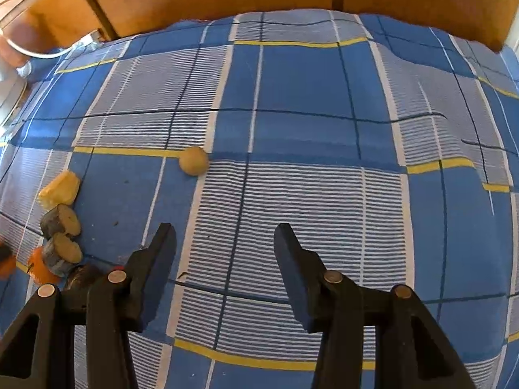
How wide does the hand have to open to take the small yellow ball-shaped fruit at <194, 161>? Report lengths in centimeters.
Looks like 2.5 cm.
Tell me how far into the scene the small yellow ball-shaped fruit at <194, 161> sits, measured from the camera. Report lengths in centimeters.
That's 20.1 cm.
